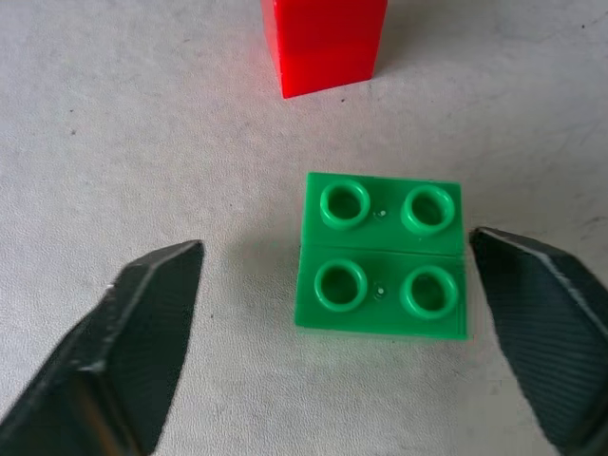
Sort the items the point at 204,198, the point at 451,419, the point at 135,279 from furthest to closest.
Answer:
the point at 204,198 > the point at 451,419 > the point at 135,279

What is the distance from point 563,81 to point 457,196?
0.074 metres

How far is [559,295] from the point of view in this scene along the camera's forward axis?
0.067 m

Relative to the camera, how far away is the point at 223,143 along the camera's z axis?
0.114 metres

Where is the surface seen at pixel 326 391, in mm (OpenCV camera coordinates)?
(6, 40, 93)

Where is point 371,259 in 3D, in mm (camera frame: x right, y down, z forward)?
(14, 6, 80)

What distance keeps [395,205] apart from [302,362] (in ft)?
0.149

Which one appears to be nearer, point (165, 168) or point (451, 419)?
point (451, 419)

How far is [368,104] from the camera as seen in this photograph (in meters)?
0.118

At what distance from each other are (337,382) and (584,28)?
0.140 meters

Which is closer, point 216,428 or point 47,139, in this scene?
point 216,428

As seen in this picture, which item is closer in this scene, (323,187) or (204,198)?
(323,187)

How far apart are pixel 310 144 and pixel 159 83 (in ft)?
0.179

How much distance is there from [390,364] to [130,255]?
0.076 m

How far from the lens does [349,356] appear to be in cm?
9.5

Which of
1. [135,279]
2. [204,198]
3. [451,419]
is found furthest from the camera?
[204,198]

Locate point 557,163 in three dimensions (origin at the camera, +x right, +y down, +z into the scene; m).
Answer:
(0.075, -0.020, 0.110)

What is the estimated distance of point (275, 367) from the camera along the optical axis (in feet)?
0.310

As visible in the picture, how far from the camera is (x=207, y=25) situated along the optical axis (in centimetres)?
13.0

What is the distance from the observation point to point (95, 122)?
11.7 centimetres

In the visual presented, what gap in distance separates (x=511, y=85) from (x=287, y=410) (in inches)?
4.64

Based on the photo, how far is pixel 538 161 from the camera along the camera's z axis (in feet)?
0.361

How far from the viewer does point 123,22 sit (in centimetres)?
13.0
